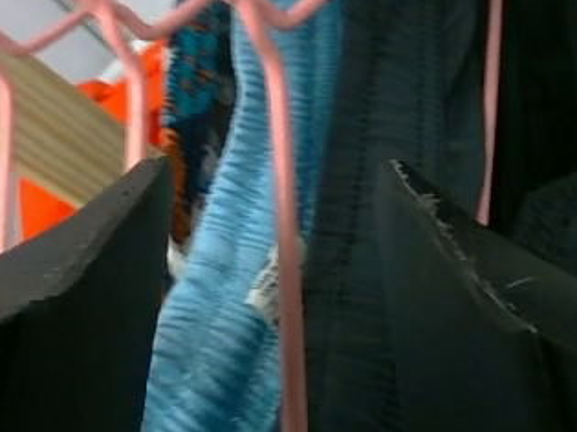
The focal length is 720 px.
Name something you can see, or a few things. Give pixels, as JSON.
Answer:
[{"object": "light blue waistband", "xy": [228, 253]}, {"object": "navy waistband", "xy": [383, 125]}, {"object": "pink hanger wire", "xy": [281, 125]}]

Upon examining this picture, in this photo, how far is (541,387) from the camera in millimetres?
67

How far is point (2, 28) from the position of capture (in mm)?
838

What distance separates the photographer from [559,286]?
85 mm

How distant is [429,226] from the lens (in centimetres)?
10.8

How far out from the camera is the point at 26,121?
0.949 feet

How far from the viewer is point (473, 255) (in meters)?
0.10

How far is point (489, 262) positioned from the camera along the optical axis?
9.4cm

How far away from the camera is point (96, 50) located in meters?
0.85
